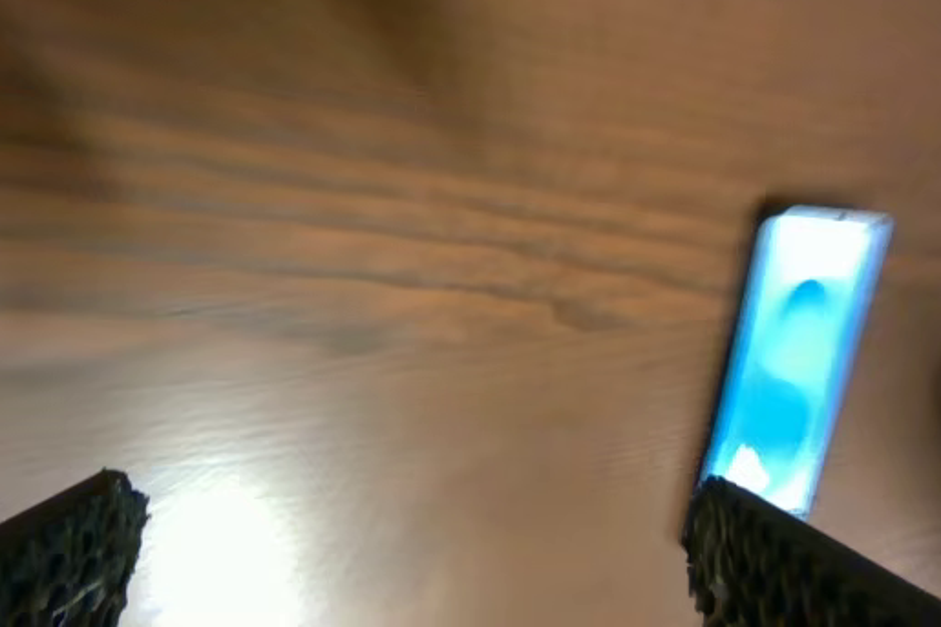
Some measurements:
hmm, the phone at pixel (819,245)... left of my hand or right?
right
What is the projected distance from the fingertips to the phone at pixel (819,245) along the approach direction? Round it.
16 cm
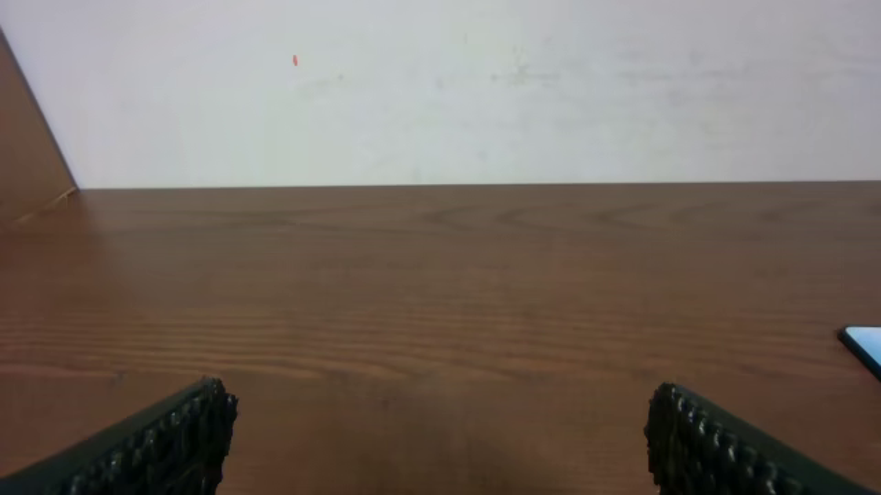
hmm, the phone at pixel (861,337)... left of my hand or right?
right
What is the projected distance from the fingertips to the phone at pixel (861,337) along the approach direction? Round it.
20 cm
